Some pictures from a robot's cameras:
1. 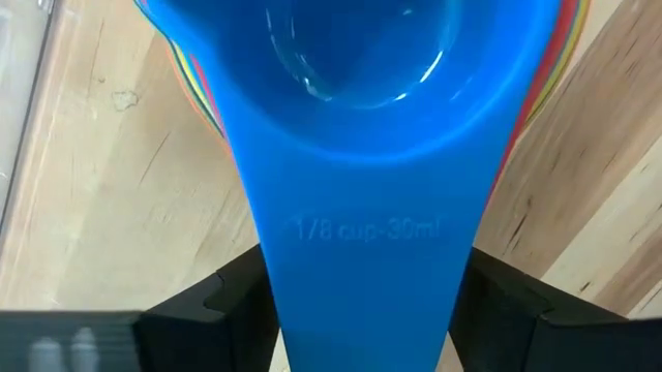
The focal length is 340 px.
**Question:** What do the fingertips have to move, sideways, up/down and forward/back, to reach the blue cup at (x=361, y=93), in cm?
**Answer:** 0.5 cm to the left; 5.1 cm up; 3.0 cm back.

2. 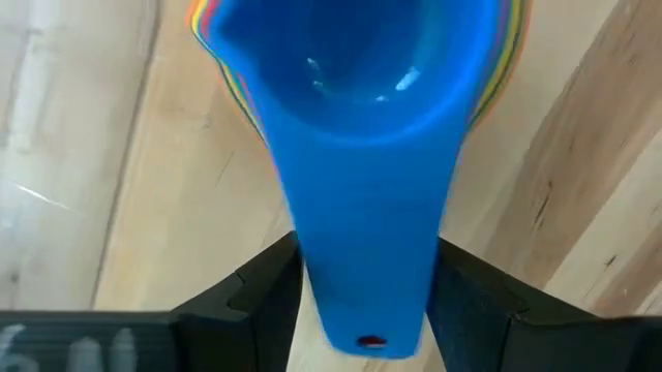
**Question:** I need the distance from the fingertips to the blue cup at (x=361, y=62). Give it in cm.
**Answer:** 6.0 cm.

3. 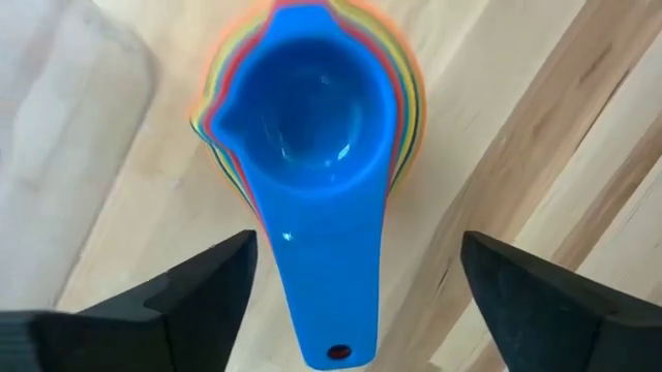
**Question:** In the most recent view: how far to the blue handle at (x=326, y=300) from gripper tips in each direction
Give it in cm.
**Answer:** 1.3 cm to the left; 2.3 cm down; 0.3 cm forward.

